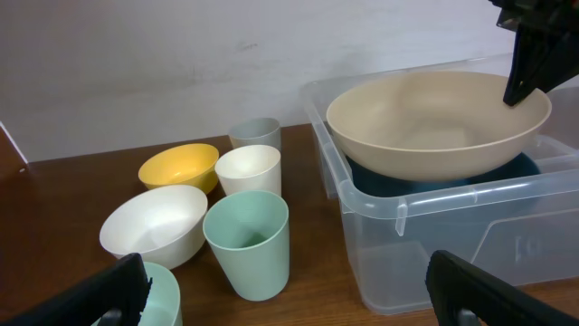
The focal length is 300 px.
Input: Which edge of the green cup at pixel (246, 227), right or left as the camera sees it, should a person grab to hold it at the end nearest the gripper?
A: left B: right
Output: B
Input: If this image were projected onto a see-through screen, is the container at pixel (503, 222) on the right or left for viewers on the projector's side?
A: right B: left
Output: A
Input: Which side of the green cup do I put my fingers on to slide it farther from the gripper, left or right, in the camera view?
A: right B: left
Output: A
